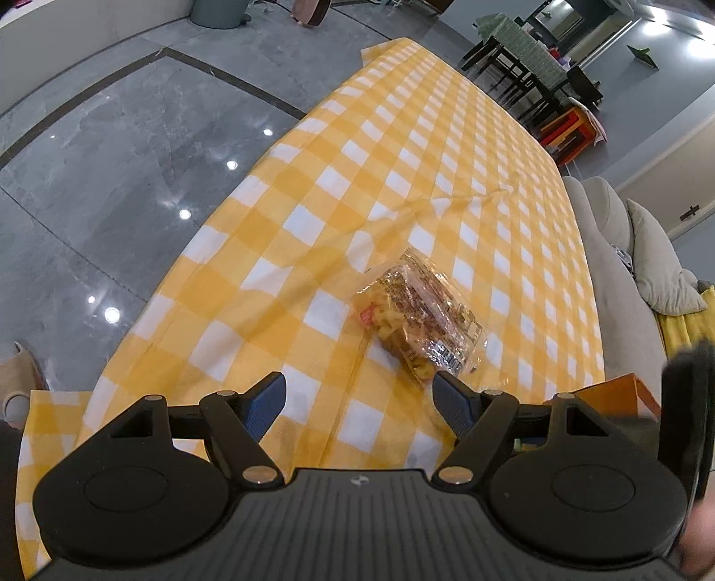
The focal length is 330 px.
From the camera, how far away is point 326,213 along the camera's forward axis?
0.863ft

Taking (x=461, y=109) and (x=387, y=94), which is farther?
(x=461, y=109)

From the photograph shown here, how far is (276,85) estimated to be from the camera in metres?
0.970

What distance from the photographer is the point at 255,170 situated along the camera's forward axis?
0.247 meters

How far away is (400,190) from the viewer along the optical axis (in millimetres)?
328

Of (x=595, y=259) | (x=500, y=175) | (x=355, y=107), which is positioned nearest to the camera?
(x=355, y=107)

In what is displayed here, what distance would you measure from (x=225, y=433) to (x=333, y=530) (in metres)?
0.041

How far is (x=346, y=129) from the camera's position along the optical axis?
0.331 m

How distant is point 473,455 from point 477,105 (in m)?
0.796

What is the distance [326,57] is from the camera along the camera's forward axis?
4.077 ft

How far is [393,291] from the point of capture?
225mm

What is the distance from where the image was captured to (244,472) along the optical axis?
0.195 ft

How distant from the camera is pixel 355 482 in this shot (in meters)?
0.058

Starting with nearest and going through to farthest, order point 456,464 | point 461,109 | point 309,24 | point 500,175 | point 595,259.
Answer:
point 456,464, point 500,175, point 461,109, point 595,259, point 309,24

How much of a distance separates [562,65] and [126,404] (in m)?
3.555

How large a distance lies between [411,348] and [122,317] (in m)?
0.534

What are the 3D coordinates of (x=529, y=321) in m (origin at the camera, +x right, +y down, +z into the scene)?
(0.199, 0.027, 0.354)

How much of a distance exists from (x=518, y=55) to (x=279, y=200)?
3.120 meters

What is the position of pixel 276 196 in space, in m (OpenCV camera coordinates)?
(-0.064, -0.079, 0.245)

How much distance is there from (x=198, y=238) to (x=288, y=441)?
0.465 ft

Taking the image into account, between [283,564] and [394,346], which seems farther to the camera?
[394,346]

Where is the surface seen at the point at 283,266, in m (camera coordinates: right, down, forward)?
(-0.052, -0.021, 0.222)

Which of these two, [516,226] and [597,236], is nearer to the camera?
[516,226]
